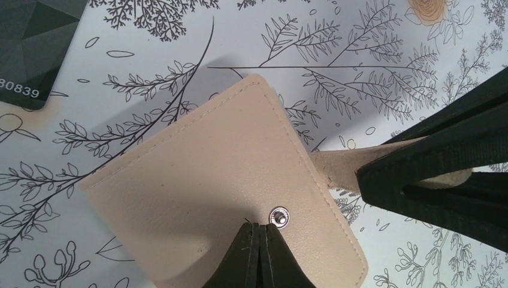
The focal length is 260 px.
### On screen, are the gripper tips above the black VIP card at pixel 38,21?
no

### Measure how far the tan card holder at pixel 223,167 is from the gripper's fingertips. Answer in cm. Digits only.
2.9

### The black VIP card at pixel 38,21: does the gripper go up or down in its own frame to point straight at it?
up

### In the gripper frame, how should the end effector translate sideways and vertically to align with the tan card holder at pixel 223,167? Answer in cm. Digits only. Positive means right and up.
-1.3, 2.5

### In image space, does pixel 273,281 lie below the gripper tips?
yes

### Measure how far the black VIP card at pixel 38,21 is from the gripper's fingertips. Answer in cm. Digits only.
10.7

